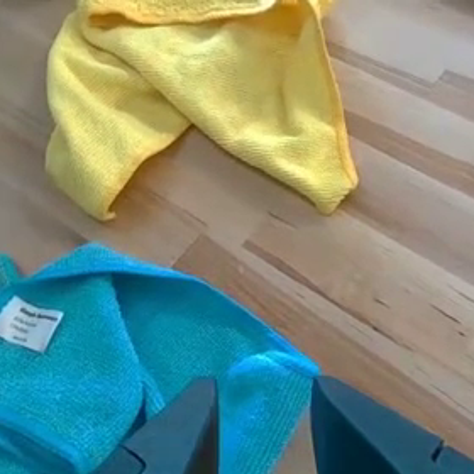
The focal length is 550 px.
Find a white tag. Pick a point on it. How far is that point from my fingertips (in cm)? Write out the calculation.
Where the fingertips would meet: pixel (275, 399), depth ≈ 10.9 cm
White tag: pixel (19, 322), depth ≈ 25.3 cm
Ahead = object depth − fingertip depth = 25.3 − 10.9 = 14.4 cm
Right of the fingertips ≈ -10.4 cm
Down from the fingertips ≈ -1.1 cm
Total distance = √(ahead² + right² + down²) = √(14.4² + (-10.4)² + (-1.1)²) = 17.8 cm
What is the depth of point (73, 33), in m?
0.329
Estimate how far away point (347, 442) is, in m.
0.084
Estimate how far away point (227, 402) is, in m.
0.238
